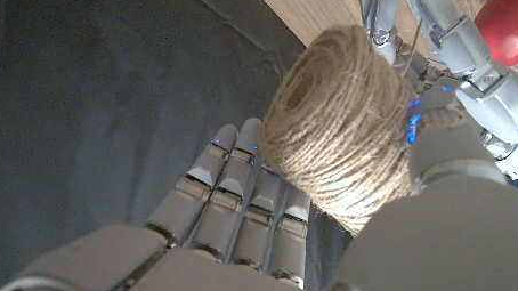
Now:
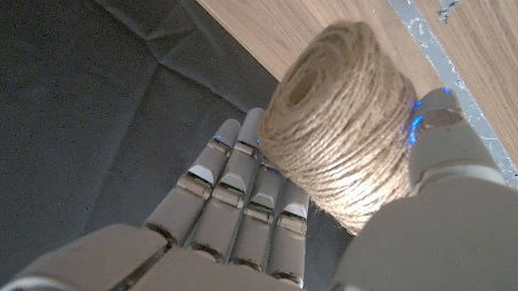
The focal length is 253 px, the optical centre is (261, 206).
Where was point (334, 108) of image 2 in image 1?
moved
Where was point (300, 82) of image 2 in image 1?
moved
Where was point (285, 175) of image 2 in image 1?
moved
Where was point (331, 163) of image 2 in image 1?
moved
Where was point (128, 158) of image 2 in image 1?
[23, 25]
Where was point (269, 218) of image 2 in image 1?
moved
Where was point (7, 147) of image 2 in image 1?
out of view
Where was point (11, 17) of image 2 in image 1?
out of view
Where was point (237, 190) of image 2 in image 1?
moved
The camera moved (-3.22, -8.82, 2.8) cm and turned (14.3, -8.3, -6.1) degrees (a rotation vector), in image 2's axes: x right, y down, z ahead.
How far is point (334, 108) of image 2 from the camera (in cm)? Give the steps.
Match in image 1: it moved, so can't triangulate
Depth by eye ≈ 9.8 cm
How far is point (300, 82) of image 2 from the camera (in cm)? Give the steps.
Match in image 1: it moved, so can't triangulate
Depth by eye ≈ 11.4 cm
